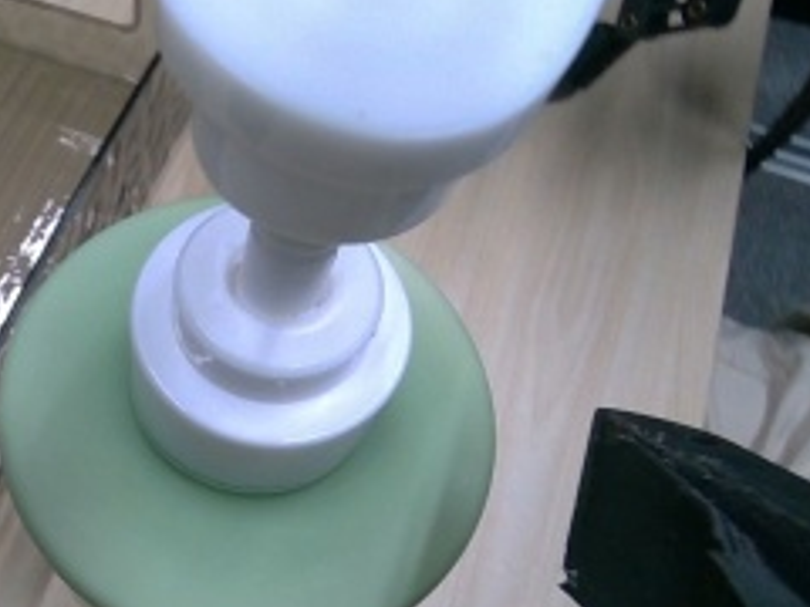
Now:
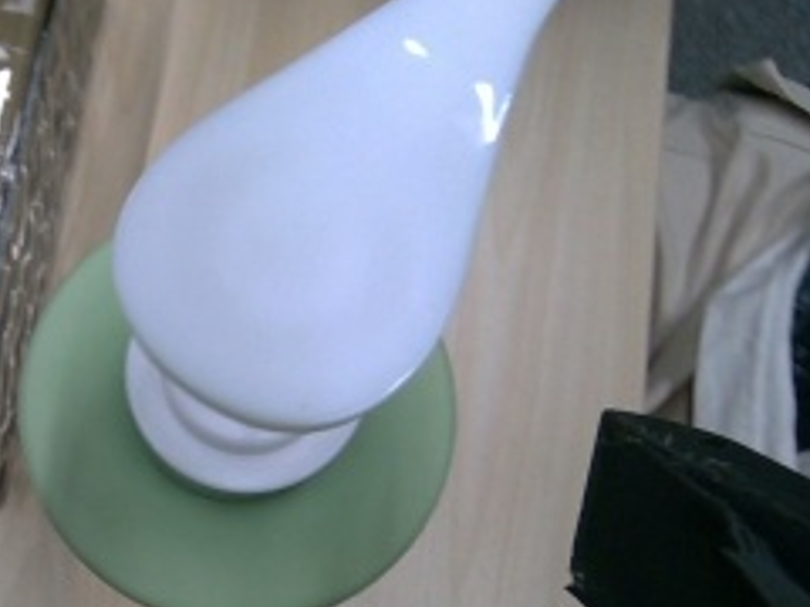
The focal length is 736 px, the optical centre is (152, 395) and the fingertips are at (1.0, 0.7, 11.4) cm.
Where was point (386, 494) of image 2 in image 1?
[403, 529]
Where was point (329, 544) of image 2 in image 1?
[335, 566]
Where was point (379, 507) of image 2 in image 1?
[398, 534]
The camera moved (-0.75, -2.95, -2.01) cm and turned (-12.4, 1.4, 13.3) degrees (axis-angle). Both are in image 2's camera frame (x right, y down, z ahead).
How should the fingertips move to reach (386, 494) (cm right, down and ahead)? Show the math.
In image 1: (403, 529)
Lens distortion: small
With the camera's turn undone = (403, 529) rotated by (12.4, -1.4, -13.3) degrees = (387, 311)
Shift in y = 311 - 494 = -183 px
Pixels from centre = 311 - 395 = -84 px
Depth = (focal length * move down - pixels from centre * move ahead) / shift = (736 * (-2.95) - (-84) * (-2.01)) / (-183) = (-2171.2 - 168.84) / (-183) = -2340.04 / (-183) = 12.8 cm
Right of the camera = (x - centre x) * depth / focal length = (386 - 152) * 12.8 / 736 = 4.1 cm
Down from the camera = (y - centre y) * depth / focal length = (494 - 395) * 12.8 / 736 = 1.7 cm
From the fingertips = (right, down, depth) - fingertips = (4.1, 1.7, 12.8) - (1.0, 0.7, 11.4) = (3.1, 1.0, 1.4) cm
Between the fingers? maybe
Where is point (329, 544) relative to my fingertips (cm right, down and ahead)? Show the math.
In image 1: (335, 566)
Lens distortion: small
With the camera's turn undone = (335, 566) rotated by (12.4, -1.4, -13.3) degrees = (328, 362)
Shift in y = 362 - 544 = -182 px
Pixels from centre = 362 - 395 = -33 px
Depth = (focal length * move down - pixels from centre * move ahead) / shift = (736 * (-2.95) - (-33) * (-2.01)) / (-182) = (-2171.2 - 66.33) / (-182) = -2237.53 / (-182) = 12.3 cm
Right of the camera = (x - centre x) * depth / focal length = (329 - 152) * 12.3 / 736 = 3.0 cm
Down from the camera = (y - centre y) * depth / focal length = (544 - 395) * 12.3 / 736 = 2.5 cm
From the fingertips = (right, down, depth) - fingertips = (3.0, 2.5, 12.3) - (1.0, 0.7, 11.4) = (2.0, 1.8, 0.9) cm
Between the fingers? no
